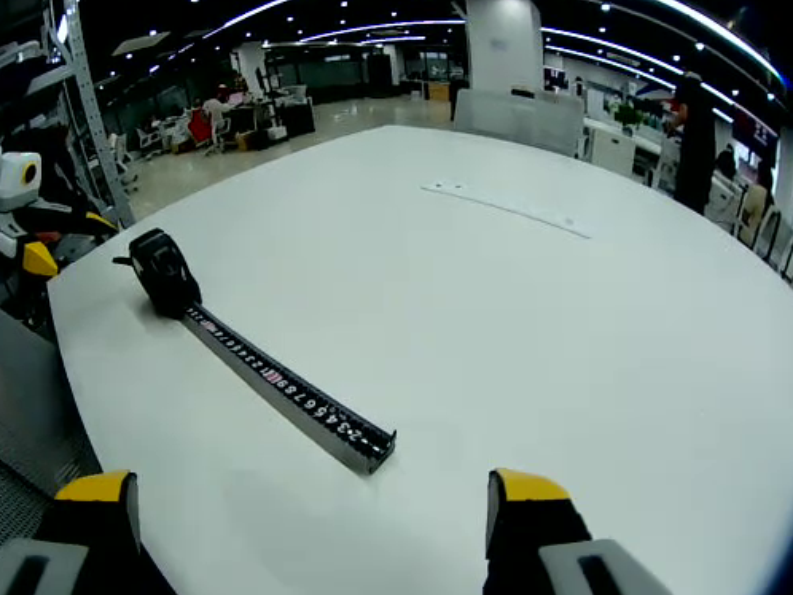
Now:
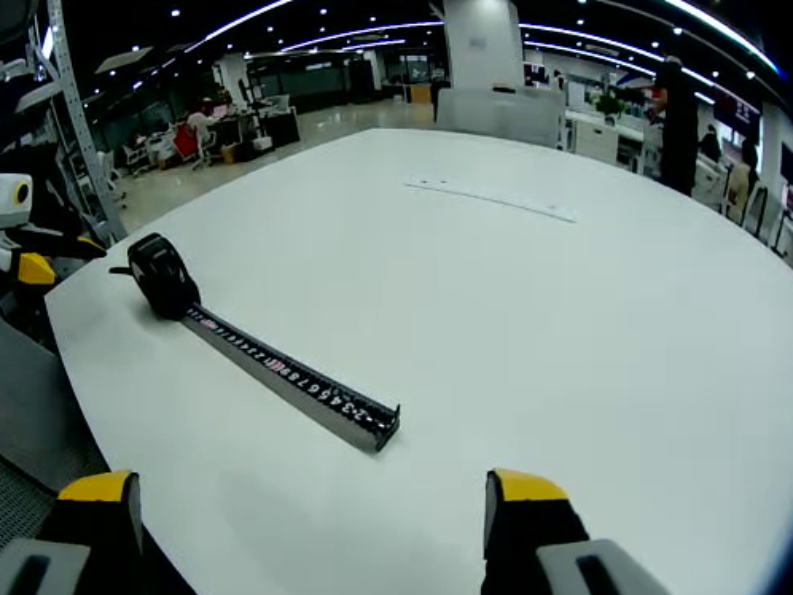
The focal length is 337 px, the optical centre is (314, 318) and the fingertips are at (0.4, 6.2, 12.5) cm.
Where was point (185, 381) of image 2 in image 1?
[184, 382]
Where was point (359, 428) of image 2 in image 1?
[353, 450]
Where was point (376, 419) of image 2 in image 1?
[371, 441]
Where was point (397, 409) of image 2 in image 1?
[393, 434]
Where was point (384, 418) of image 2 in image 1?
[380, 441]
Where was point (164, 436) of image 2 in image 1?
[159, 441]
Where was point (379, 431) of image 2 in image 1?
[373, 455]
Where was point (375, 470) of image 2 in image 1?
[369, 490]
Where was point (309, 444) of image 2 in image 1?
[304, 460]
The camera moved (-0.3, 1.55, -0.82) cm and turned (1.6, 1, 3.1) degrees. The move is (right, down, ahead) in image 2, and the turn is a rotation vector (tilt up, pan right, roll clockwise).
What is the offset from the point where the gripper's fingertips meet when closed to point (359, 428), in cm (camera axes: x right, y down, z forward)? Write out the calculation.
Match in image 1: (353, 450)
Lens distortion: small
Without the rotation = (353, 450) rotated by (-1.6, -1, -3.1) degrees = (355, 459)
Disparity in y = 459 - 428 = 31 px
Pixels from centre = 459 - 318 = 141 px
Depth = (focal length * move down - pixels from centre * move ahead) / disparity = (337 * 1.55 - 141 * (-0.82)) / 31 = (522.35 - (-115.62)) / 31 = 637.97 / 31 = 20.6 cm
Right of the camera ~ 2.8 cm
Down from the camera ~ 7.0 cm
From the fingertips = (right, down, depth) - fingertips = (2.8, 7.0, 20.6) - (0.4, 6.2, 12.5) = (2.4, 0.8, 8.1) cm
Between the fingers? no
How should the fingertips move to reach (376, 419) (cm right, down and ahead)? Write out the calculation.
Match in image 1: (371, 441)
Lens distortion: too large to triangulate
Depth by eye ~ 19.7 cm
Right of the camera ~ 3.8 cm
Down from the camera ~ 6.1 cm
From the fingertips = (right, down, depth) - fingertips = (3.8, 6.1, 19.7) - (0.4, 6.2, 12.5) = (3.4, -0.1, 7.2) cm
Between the fingers? no
